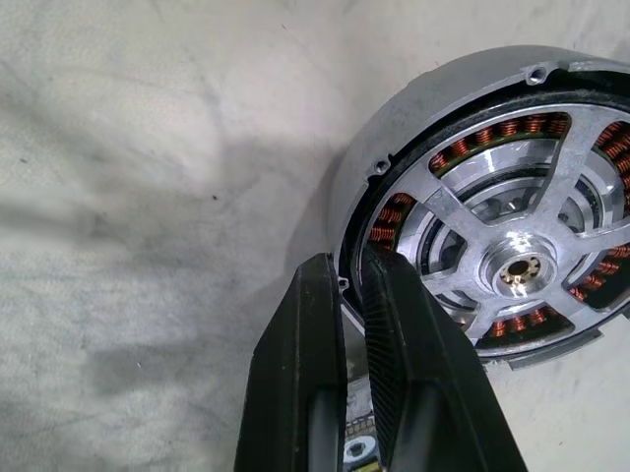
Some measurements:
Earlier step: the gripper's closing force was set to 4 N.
Does the point at (118, 226) or the point at (568, 101) sit farther from the camera?
=> The point at (118, 226).
The point at (599, 32) or the point at (622, 186), farther from camera?
=> The point at (599, 32).
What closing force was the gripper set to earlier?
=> 4 N
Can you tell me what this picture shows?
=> A black two-finger gripper is at the edge of a round, silver motor-like part with copper windings, on a pale, scuffed surface.
How far is the motor housing located at (464, 246) away from the point at (72, 296)? Round it.
=> Approximately 4 inches.
Estimate the camera's range to the motor housing located at (464, 246). Round it.
=> Approximately 4 inches.
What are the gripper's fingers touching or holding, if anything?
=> Apparently the rim of the round metal part
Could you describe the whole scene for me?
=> A pale, smudged surface fills the background, with a round metal part on the right that has a spoked center and copper coils showing through the gaps. Two dark gripper fingers reach up from the bottom toward its rim. Part of a small item with a round metal piece shows between the fingers at the bottom edge.
